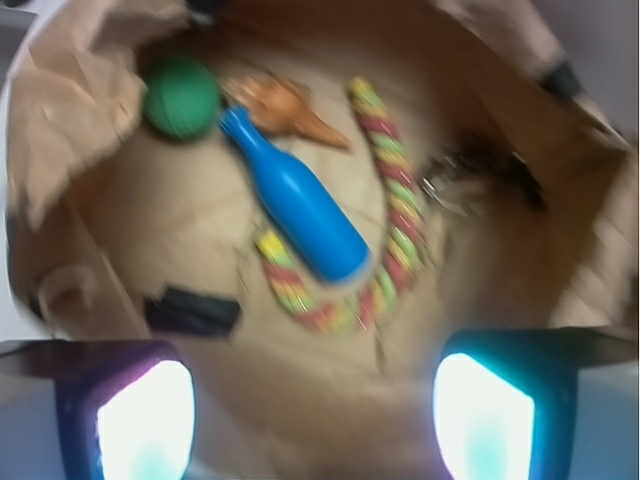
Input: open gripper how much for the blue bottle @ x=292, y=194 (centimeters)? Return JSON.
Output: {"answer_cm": 3.2}
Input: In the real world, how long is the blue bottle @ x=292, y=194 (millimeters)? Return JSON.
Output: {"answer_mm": 115}
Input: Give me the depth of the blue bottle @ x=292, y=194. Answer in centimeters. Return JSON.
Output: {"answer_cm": 17.7}
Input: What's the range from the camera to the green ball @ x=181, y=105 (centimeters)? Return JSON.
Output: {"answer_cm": 16.2}
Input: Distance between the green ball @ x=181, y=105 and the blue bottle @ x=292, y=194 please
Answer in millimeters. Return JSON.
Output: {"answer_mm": 71}
